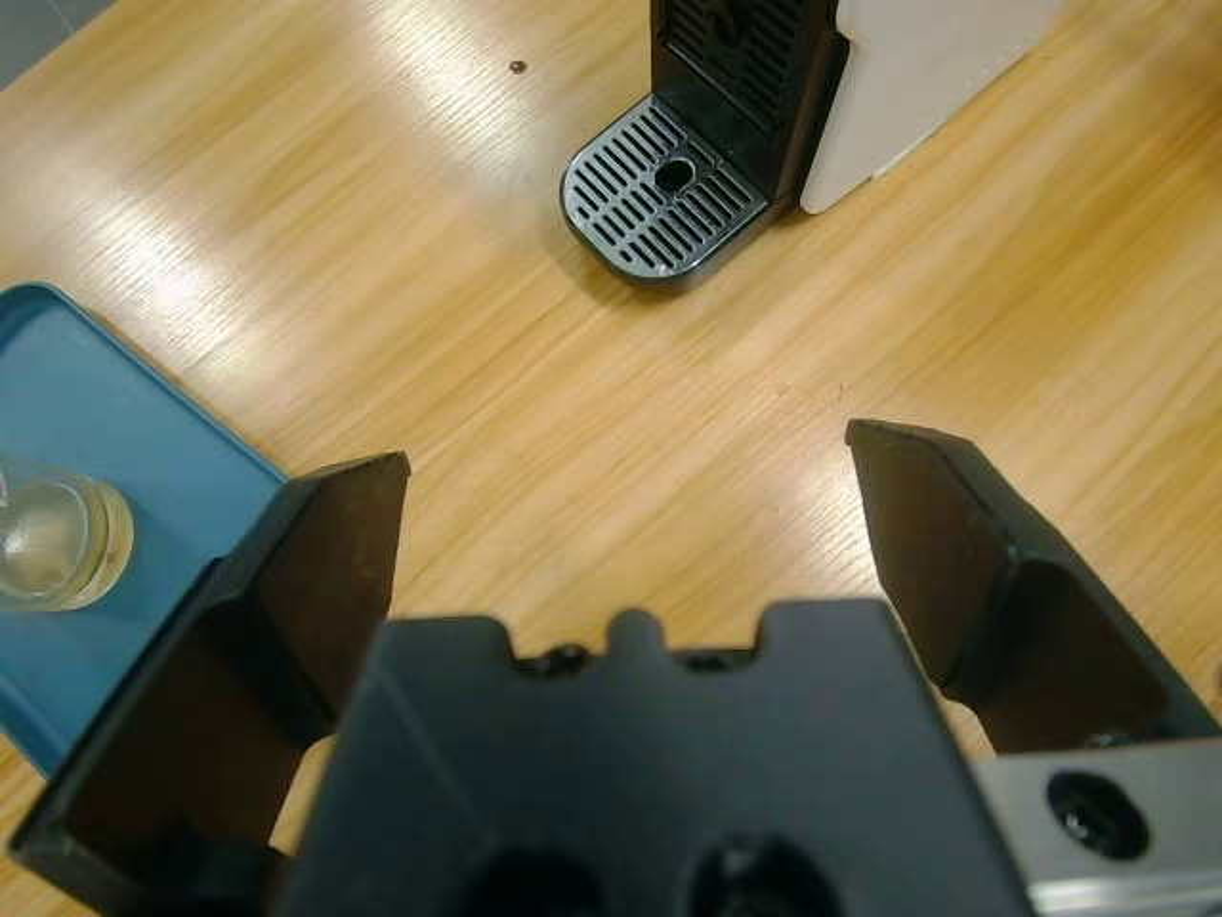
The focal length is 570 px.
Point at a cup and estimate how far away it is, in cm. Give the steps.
Location: (65, 524)
Opposite edges: (66, 470), (66, 608)
Size in the image = 608 − 470 = 138 px
Physical size ≈ 6.1 cm
Distance from the camera = focal length × physical size / size in the image = 570 × 6.1 / 138 = 25.2 cm
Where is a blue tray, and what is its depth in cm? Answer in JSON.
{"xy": [86, 409], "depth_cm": 28.5}
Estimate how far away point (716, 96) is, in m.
0.24
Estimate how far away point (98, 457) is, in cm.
28.0
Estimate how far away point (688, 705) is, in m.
0.05
